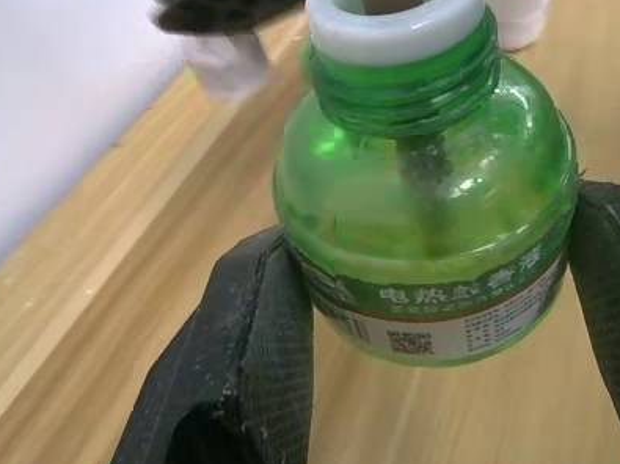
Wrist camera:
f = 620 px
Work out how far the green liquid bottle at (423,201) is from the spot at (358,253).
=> 1.1 cm.
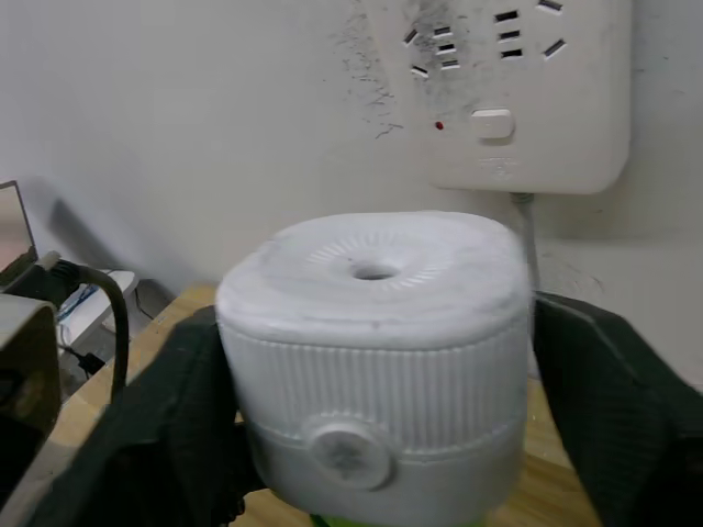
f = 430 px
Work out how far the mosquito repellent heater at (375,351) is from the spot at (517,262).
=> 3.4 cm.
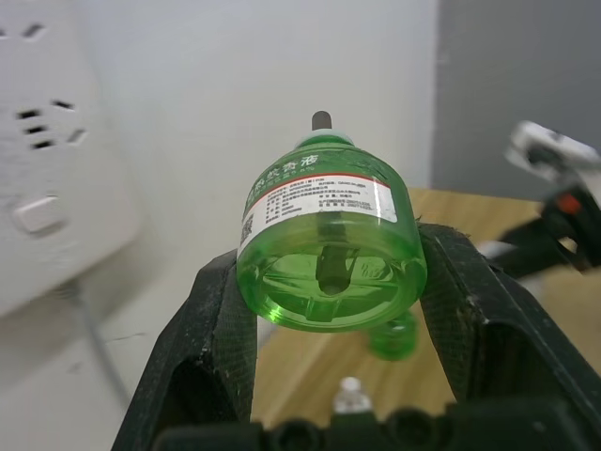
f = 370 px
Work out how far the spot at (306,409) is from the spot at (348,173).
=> 24.5 cm.
